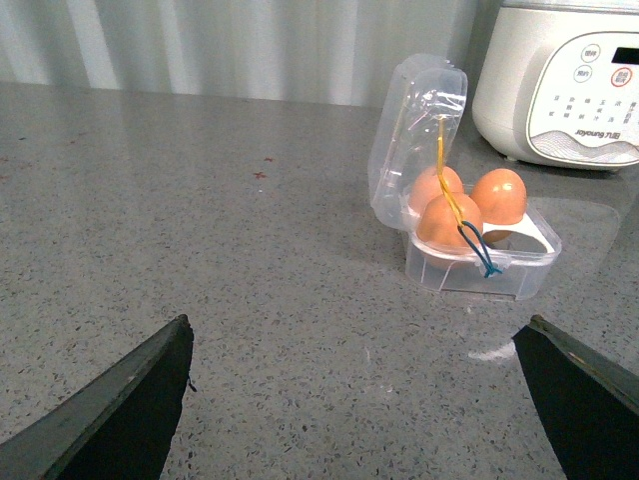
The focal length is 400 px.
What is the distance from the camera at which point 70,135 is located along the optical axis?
0.50 meters

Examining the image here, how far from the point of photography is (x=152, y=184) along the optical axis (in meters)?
0.39

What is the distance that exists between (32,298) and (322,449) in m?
0.20

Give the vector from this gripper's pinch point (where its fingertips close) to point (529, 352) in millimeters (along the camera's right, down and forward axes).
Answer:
(42, 4, -6)

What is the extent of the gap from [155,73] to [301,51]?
26.9 centimetres

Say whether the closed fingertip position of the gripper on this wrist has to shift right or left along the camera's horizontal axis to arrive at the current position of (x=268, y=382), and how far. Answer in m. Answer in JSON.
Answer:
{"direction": "left", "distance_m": 0.034}

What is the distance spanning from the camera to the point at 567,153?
0.44 meters

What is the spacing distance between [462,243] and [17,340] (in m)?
0.26

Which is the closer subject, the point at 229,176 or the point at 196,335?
the point at 196,335

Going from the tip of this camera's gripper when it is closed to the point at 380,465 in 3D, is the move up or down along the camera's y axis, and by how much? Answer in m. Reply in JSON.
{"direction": "down", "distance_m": 0.071}

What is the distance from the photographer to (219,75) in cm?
71.1

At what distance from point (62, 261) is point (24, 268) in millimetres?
22

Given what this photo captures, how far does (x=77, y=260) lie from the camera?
0.28 metres

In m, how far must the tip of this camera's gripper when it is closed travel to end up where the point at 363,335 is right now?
0.13

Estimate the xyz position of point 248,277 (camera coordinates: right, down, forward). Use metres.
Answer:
(-0.048, 0.021, 0.271)

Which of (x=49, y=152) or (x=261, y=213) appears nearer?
(x=261, y=213)

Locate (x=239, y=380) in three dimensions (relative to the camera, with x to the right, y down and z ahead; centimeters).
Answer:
(-4.0, 6.7, 20.0)

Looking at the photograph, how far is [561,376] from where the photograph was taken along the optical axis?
8.5cm

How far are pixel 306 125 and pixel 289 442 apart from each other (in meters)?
0.51

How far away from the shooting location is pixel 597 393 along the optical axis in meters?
0.08

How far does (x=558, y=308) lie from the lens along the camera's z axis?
26.3cm

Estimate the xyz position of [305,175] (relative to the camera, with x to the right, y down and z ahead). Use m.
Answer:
(-0.015, -0.076, 0.431)

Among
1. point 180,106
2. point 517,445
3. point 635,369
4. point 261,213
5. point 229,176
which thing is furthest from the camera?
point 180,106

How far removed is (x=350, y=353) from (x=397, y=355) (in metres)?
0.03

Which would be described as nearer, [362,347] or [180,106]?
[362,347]

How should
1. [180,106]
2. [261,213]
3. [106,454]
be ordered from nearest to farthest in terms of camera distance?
[106,454] < [261,213] < [180,106]

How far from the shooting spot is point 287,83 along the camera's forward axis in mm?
710
